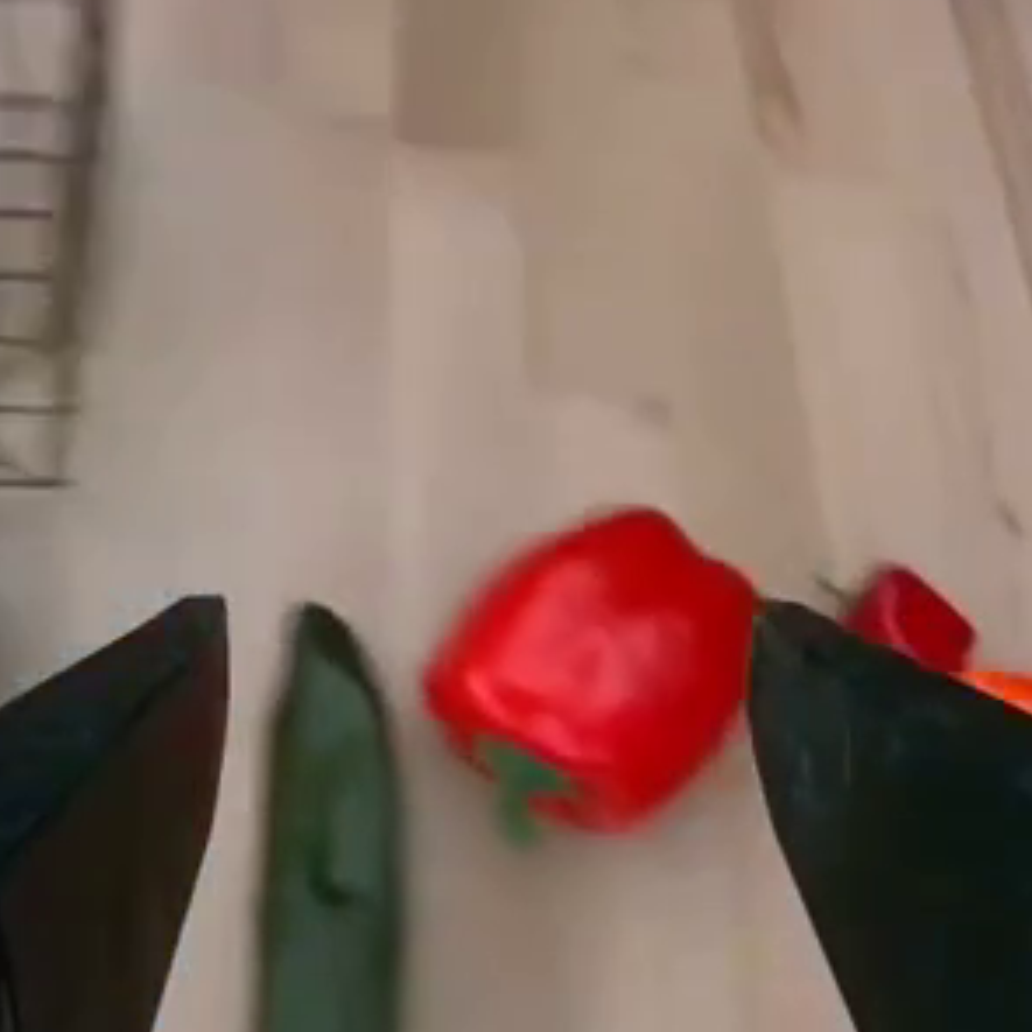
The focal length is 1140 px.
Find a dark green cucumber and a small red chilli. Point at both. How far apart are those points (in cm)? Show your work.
Dark green cucumber: pixel (330, 834), depth: about 28.6 cm
Small red chilli: pixel (907, 617), depth: about 33.0 cm
Gap in the image plane: about 17.3 cm
Depth gap = 33.0 - 28.6 = 4.4 cm
Distance = sqrt(gap in the image plane^2 + depth gap^2) = sqrt(17.3^2 + 4.4^2) = 17.9 cm
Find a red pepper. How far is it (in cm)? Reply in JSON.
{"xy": [599, 655], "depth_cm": 27.3}
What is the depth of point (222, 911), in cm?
30.6
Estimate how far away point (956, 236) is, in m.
0.423
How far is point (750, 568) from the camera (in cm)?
35.9
